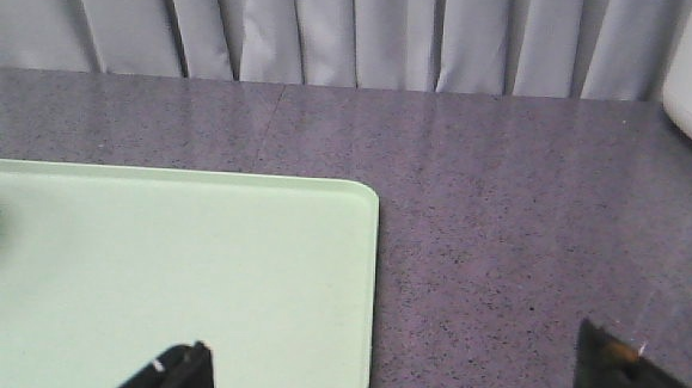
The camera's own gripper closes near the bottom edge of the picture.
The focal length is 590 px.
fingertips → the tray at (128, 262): 0.369 meters
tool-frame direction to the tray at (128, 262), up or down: down
